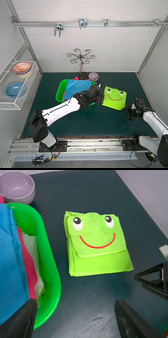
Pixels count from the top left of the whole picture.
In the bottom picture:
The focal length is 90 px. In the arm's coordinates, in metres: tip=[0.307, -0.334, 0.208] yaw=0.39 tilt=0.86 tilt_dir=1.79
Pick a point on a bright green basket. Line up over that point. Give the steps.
Bright green basket: pixel (48, 260)
Spot straight below the gripper: (64, 297)
Gap right in the picture ≈ -0.044 m
Gap up in the picture ≈ 0.074 m
Picture right, in the arm's axes = (cos(yaw), sin(yaw)) = (cos(0.39), sin(0.39)) = (0.925, 0.380)
Picture up, in the arm's axes = (-sin(yaw), cos(yaw)) = (-0.380, 0.925)
Move = gap right × picture right + gap up × picture up = -0.044 × (0.925, 0.380) + 0.074 × (-0.380, 0.925) = (-0.069, 0.052) m
Goal = tip + move = (0.307, -0.334) + (-0.069, 0.052) = (0.238, -0.282) m
Distance to move = √((-0.069)² + 0.052²) = 0.086 m
Lined up before moving (within 0.02 m)? 0.086 ≥ 0.02, so no
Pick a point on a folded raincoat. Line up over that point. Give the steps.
Folded raincoat: pixel (97, 245)
Spot straight below the gripper: (64, 297)
Gap right in the picture ≈ 0.107 m
Gap up in the picture ≈ 0.152 m
Picture right, in the arm's axes = (cos(yaw), sin(yaw)) = (cos(0.39), sin(0.39)) = (0.925, 0.380)
Picture up, in the arm's axes = (-sin(yaw), cos(yaw)) = (-0.380, 0.925)
Move = gap right × picture right + gap up × picture up = 0.107 × (0.925, 0.380) + 0.152 × (-0.380, 0.925) = (0.041, 0.181) m
Goal = tip + move = (0.307, -0.334) + (0.041, 0.181) = (0.348, -0.153) m
Distance to move = √(0.041² + 0.181²) = 0.186 m
Lined up before moving (within 0.02 m)? 0.186 ≥ 0.02, so no
